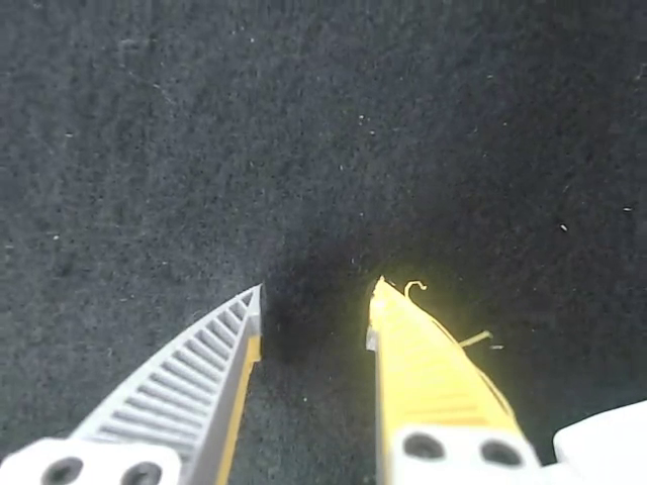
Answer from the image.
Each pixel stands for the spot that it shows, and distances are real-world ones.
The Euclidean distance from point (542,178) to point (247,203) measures 8.3 cm.
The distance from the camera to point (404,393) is 8.6 cm.
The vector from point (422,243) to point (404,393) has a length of 5.4 cm.
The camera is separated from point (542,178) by 12.9 cm.
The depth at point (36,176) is 12.4 cm.
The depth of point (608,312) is 13.6 cm.
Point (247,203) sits 12.7 cm from the camera.
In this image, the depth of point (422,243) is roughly 13.1 cm.
